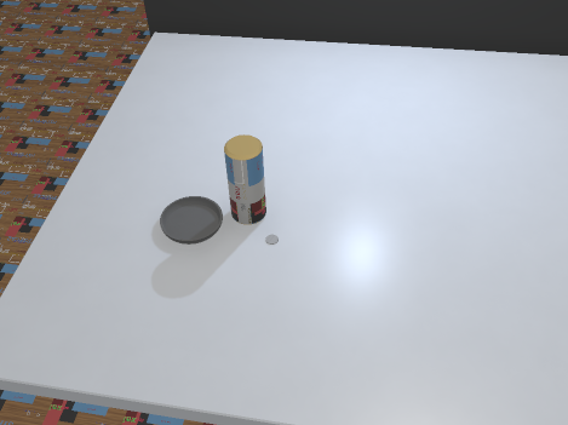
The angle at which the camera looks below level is 45°.
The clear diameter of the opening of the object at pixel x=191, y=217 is 8.9cm.
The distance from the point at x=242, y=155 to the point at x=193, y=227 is 15.4cm.
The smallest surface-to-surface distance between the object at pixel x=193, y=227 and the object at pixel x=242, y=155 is 1.4cm.
